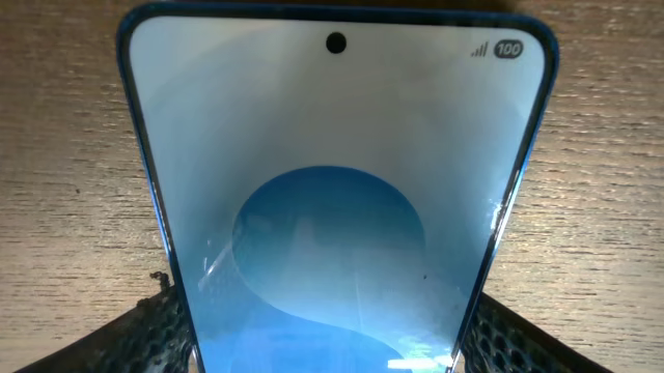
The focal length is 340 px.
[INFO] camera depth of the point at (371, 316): 87 millimetres
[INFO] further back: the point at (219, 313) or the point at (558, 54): The point at (219, 313)
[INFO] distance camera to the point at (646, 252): 85 millimetres
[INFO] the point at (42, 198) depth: 91 millimetres
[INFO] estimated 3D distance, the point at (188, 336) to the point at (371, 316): 50 millimetres
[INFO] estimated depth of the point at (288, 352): 93 millimetres
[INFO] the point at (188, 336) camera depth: 91 millimetres
